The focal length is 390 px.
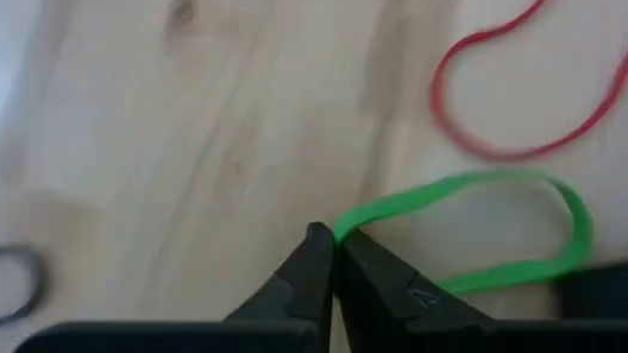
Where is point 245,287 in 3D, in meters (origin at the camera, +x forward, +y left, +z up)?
(0.111, 0.020, -0.032)

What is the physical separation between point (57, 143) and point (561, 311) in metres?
0.154

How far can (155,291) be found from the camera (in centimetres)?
11.2

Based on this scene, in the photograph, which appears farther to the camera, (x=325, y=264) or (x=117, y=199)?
(x=117, y=199)

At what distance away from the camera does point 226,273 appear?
11.2cm

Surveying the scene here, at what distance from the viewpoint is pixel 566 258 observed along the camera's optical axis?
109 mm

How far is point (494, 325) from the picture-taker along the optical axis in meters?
0.036

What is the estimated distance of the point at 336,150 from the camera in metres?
0.115

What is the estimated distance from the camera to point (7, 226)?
0.114m

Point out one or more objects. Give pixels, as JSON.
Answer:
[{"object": "green band", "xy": [475, 224]}, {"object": "red band", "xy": [534, 87]}]

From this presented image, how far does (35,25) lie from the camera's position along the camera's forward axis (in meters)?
0.121

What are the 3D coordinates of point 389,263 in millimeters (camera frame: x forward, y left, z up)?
(81, -16, -18)

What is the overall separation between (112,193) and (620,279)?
0.137 m

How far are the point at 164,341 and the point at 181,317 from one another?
85 mm

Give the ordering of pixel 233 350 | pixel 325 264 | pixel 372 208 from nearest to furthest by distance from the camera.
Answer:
pixel 233 350 < pixel 325 264 < pixel 372 208

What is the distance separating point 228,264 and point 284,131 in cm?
4.3

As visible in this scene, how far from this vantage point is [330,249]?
8.8 cm
